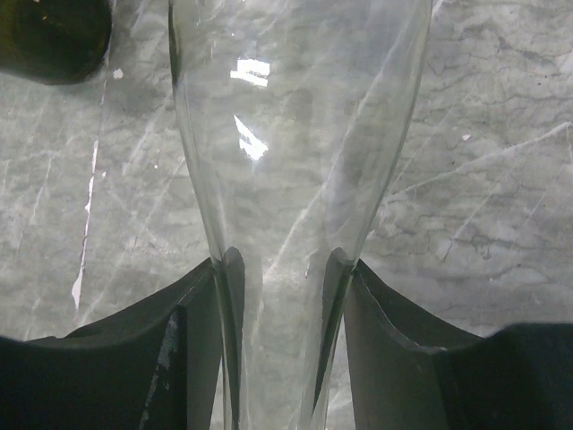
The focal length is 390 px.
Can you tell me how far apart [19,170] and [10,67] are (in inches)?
3.12

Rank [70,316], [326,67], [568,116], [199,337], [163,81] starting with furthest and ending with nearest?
[70,316] > [163,81] > [568,116] > [326,67] > [199,337]

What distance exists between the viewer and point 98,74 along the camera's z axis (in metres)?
0.240

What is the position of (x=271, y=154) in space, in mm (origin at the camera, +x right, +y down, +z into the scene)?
(-5, -23, 147)

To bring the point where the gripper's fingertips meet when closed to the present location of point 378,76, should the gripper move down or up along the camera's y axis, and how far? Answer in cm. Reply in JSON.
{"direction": "up", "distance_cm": 6.9}

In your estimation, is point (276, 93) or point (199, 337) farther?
point (276, 93)

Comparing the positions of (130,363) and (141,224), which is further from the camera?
(141,224)

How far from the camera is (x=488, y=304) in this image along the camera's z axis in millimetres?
194

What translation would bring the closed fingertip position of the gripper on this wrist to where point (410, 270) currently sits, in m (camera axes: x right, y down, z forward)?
(0.066, 0.012, 0.054)

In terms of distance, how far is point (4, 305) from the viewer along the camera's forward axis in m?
0.273

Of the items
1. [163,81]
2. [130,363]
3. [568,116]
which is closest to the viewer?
[130,363]

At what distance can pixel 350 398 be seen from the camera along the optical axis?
0.216 meters

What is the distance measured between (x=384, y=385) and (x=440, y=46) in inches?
6.99

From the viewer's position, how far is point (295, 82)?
14.8 cm

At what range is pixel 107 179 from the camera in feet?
0.802

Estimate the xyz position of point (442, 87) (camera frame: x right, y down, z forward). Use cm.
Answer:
(7.9, -6.4, 19.2)

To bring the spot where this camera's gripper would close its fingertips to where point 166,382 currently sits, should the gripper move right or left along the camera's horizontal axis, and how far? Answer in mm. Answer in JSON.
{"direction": "left", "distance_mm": 24}

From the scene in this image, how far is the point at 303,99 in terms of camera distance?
148mm

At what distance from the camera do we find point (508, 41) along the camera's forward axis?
0.183 meters

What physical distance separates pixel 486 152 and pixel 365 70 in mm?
87

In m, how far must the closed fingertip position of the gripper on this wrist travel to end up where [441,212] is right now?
0.095

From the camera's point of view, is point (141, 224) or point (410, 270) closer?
point (410, 270)

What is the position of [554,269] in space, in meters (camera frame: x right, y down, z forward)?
(0.132, 0.027, 0.186)

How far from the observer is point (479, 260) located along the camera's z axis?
194 millimetres

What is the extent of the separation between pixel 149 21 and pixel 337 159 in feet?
0.522

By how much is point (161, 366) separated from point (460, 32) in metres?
0.198

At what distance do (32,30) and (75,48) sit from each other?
2.7 centimetres
